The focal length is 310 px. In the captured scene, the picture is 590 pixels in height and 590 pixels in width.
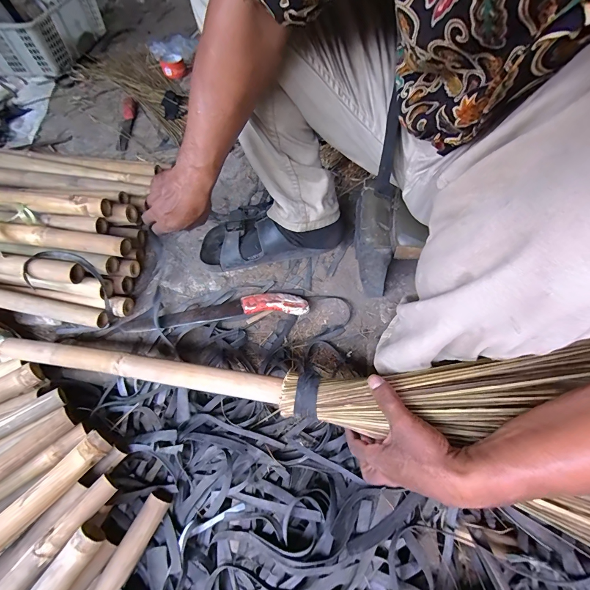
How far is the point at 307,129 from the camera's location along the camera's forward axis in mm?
505

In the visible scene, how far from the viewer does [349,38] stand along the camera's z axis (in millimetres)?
399

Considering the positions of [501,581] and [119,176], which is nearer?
[501,581]

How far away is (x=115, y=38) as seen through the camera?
1343 mm

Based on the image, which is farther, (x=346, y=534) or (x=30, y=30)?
(x=30, y=30)

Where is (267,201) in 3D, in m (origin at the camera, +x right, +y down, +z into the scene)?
(-0.067, -0.223, 0.752)

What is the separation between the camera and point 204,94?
37.9 cm

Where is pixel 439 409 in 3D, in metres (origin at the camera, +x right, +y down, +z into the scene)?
(0.162, 0.129, 0.353)

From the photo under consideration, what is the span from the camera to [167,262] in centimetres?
65.6

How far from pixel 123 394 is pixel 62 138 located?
826mm

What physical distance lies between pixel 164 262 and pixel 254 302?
0.730ft

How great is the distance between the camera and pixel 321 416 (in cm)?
40.1

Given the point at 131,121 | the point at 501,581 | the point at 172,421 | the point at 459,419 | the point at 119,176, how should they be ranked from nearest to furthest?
the point at 459,419 < the point at 501,581 < the point at 172,421 < the point at 119,176 < the point at 131,121

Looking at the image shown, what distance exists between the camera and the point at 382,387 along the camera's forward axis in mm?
372

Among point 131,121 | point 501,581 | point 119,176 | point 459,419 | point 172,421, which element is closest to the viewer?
point 459,419

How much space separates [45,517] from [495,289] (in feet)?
2.037

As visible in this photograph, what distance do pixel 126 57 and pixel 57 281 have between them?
1188 mm

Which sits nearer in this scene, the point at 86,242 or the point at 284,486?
the point at 284,486

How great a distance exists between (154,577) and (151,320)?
39.6cm

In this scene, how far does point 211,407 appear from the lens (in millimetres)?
535

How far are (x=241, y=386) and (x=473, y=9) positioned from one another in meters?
0.422

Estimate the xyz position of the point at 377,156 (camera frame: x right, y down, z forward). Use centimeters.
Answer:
(12.2, -20.5, 47.3)

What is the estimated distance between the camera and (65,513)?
423 millimetres
